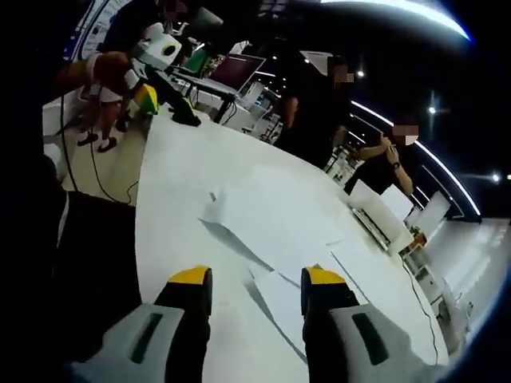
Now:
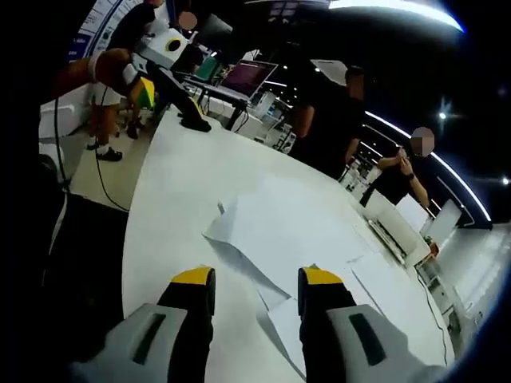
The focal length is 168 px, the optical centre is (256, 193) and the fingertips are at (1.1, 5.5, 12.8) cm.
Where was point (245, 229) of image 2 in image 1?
[234, 213]
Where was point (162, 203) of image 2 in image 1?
[163, 194]
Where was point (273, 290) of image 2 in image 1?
[258, 263]
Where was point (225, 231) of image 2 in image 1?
[218, 215]
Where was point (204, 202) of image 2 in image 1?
[198, 191]
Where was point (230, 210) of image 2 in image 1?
[221, 197]
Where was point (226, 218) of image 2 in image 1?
[218, 204]
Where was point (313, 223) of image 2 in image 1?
[297, 210]
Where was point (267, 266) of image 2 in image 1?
[253, 244]
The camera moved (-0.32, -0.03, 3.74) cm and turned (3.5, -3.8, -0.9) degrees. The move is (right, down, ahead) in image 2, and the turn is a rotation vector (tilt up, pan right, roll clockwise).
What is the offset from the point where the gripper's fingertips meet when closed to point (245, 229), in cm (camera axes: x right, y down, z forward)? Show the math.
Same point in image 1: (234, 213)
Lens distortion: small
Corrected for the turn = (234, 213) rotated by (-3.5, 3.8, 0.9) degrees = (245, 223)
Parallax in y = 223 - 229 = -6 px, too small to triangulate
Estimated depth: about 20.1 cm
Right of the camera = (x - centre x) * depth / focal length = (245 - 256) * 20.1 / 168 = -1.3 cm
Down from the camera = (y - centre y) * depth / focal length = (229 - 193) * 20.1 / 168 = 4.3 cm
From the fingertips = (right, down, depth) - fingertips = (-1.3, 4.3, 20.1) - (1.1, 5.5, 12.8) = (-2.4, -1.2, 7.3) cm
Is that point where the fingertips would close? no
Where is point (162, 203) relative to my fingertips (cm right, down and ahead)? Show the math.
Same point in image 1: (163, 194)
Lens distortion: too large to triangulate
Estimated depth: about 17.6 cm
Right of the camera: about -11.0 cm
Down from the camera: about 1.2 cm
From the fingertips = (right, down, depth) - fingertips = (-11.0, 1.2, 17.6) - (1.1, 5.5, 12.8) = (-12.1, -4.3, 4.8) cm
Is that point where the fingertips would close? no
